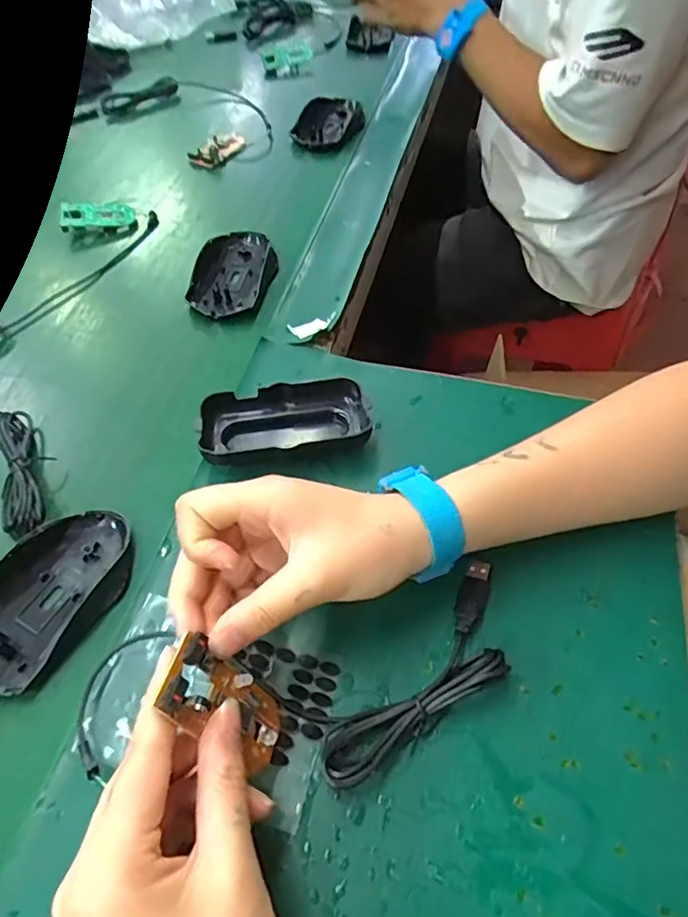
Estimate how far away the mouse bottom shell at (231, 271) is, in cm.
50.1
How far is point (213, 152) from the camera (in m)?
0.633
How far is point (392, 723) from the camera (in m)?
0.282
